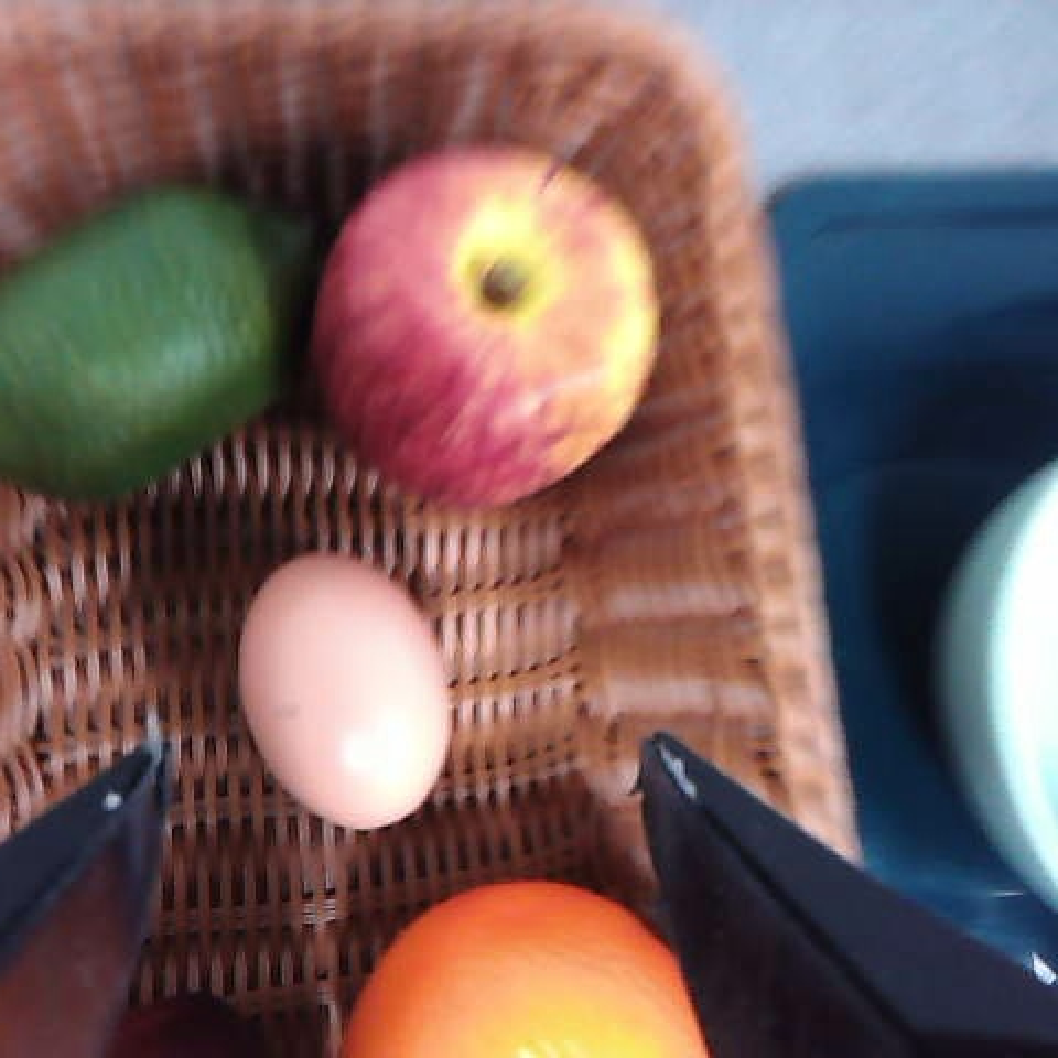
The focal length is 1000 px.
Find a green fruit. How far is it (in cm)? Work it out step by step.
Pixel: (113, 338)
Opposite edges: (65, 234), (204, 449)
Size in pixels = sqrt((204 - 65)^2 + (449 - 234)^2) = 256 px
Actual size: about 5.0 cm
Distance = focal length * actual size / size in pixels = 1000 * 5.0 / 256 = 19.5 cm
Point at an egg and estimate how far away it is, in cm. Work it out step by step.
Pixel: (344, 686)
Opposite edges: (302, 558), (386, 825)
Size in pixels = sqrt((386 - 302)^2 + (825 - 558)^2) = 280 px
Actual size: about 5.9 cm
Distance = focal length * actual size / size in pixels = 1000 * 5.9 / 280 = 21.1 cm
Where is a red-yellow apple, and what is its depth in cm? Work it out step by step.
Pixel: (486, 318)
Opposite edges: (406, 484), (565, 167)
Size in pixels = sqrt((565 - 406)^2 + (484 - 167)^2) = 355 px
Actual size: about 7.1 cm
Distance = focal length * actual size / size in pixels = 1000 * 7.1 / 355 = 20.0 cm
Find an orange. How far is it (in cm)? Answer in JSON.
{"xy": [519, 979], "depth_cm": 19.0}
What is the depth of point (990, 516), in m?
0.28
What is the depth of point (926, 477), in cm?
28.0
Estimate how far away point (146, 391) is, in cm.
19.5
